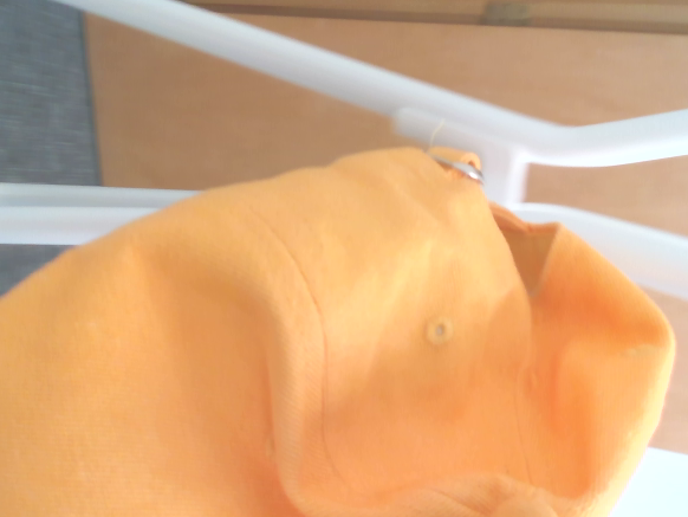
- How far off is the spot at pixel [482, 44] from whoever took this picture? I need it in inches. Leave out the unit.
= 64.0
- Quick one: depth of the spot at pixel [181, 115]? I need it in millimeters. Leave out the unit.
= 2039
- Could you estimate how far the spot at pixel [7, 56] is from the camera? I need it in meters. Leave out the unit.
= 1.809
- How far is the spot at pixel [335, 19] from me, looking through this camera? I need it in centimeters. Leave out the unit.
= 173.6
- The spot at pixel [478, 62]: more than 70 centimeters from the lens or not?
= Yes.
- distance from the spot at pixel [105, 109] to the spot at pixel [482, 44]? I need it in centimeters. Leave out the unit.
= 113.5
